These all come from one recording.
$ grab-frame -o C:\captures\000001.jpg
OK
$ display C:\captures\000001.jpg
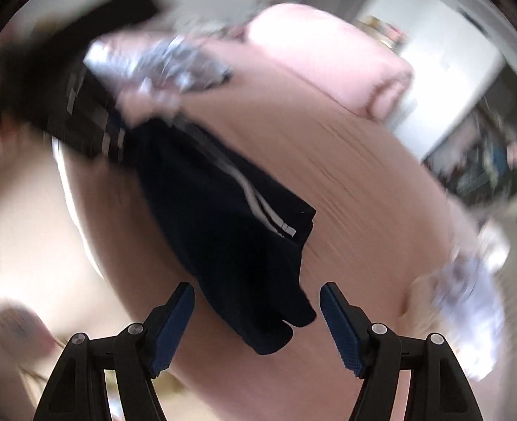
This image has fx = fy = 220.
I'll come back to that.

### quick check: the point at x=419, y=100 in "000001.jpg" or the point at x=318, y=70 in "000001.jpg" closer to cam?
the point at x=318, y=70 in "000001.jpg"

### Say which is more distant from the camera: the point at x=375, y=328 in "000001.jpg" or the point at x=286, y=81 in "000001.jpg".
the point at x=286, y=81 in "000001.jpg"

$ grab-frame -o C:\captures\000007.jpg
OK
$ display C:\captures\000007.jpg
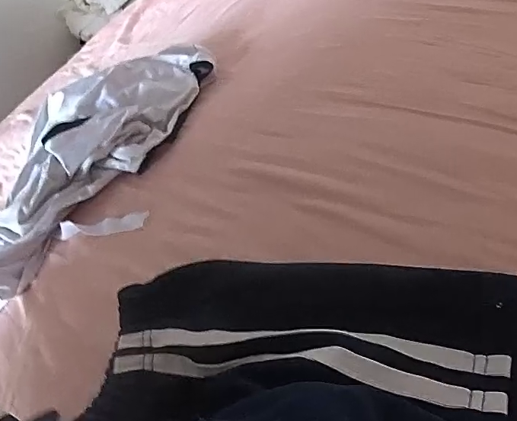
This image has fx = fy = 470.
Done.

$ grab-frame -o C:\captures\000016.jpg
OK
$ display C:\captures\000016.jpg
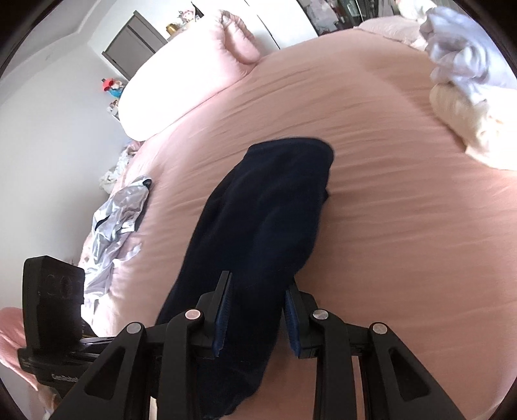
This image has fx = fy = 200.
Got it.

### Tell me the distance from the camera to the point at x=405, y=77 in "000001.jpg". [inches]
27.9 inches

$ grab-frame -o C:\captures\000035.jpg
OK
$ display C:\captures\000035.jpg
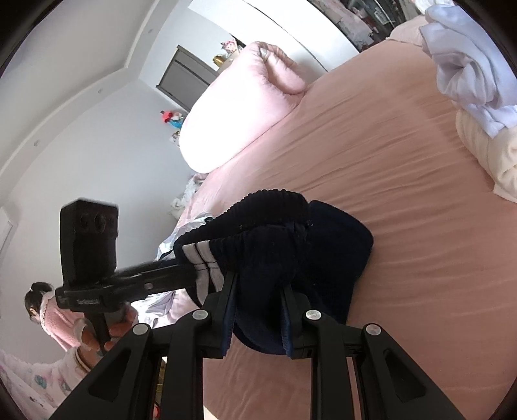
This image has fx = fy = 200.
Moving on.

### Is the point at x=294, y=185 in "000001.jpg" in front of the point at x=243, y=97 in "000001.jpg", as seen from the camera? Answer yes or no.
yes

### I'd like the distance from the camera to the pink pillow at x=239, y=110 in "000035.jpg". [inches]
32.5 inches

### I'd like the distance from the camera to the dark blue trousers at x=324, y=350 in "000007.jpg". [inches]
8.5 inches

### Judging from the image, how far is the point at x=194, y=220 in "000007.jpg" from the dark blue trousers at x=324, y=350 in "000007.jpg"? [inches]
7.0 inches

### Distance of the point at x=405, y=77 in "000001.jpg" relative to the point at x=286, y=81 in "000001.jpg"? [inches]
23.7 inches

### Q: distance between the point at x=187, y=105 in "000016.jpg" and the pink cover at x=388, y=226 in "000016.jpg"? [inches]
38.3 inches

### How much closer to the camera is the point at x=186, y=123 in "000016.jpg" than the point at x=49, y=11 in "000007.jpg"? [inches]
49.8 inches

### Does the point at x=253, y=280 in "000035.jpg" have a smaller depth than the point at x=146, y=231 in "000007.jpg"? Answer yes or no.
yes

